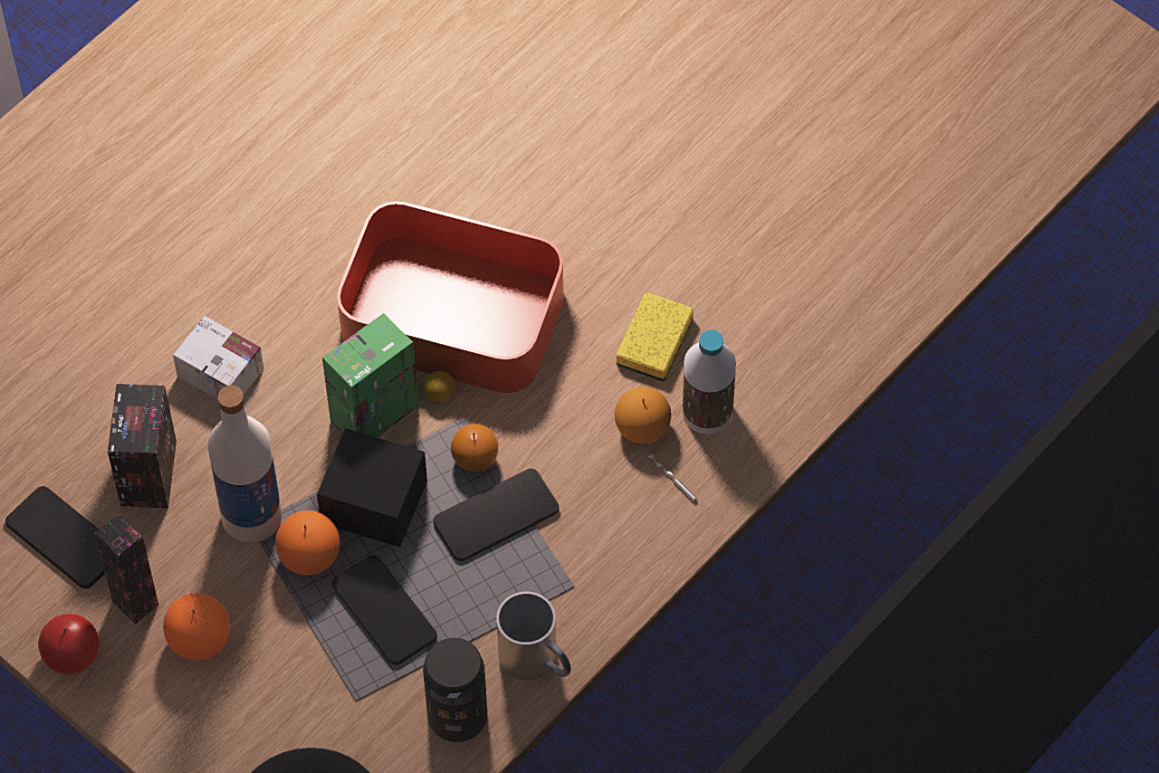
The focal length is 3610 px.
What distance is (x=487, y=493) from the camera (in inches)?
178.91

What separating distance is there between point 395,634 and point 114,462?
406 mm

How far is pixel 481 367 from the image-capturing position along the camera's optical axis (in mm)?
4590

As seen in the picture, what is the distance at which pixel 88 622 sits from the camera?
441.0 cm

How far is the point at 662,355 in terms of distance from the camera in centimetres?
462.5

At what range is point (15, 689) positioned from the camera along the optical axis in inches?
206.53

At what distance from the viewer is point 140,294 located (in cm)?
470.7

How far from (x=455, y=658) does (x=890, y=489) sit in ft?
4.254

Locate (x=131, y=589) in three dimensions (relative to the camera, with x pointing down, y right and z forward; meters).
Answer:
(0.247, -0.545, 4.394)

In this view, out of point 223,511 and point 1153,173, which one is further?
point 1153,173

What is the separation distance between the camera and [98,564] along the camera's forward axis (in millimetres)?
4499

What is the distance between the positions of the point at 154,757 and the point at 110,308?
2.115 feet

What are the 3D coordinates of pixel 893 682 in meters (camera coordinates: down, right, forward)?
(0.346, 0.366, 4.211)

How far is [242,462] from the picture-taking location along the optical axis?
171.37 inches

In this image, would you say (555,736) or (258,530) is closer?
(258,530)

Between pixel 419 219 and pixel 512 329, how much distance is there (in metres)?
0.189
